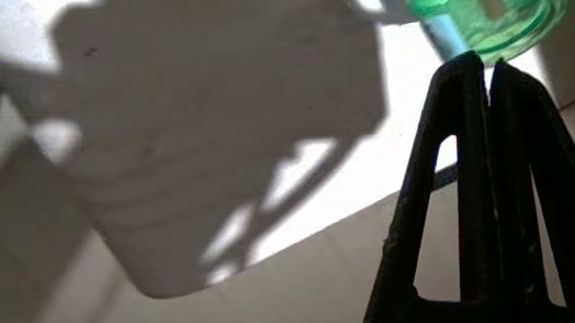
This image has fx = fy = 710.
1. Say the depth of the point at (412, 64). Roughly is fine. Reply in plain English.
About 12 in.
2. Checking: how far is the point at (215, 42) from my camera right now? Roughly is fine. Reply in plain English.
Roughly 12 in.
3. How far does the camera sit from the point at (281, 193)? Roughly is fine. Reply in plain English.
Looks like 13 in.
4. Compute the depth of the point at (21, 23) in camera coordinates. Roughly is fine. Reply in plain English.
Around 11 in.
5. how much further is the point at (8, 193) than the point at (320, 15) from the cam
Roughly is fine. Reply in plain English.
Looks like 34 in.
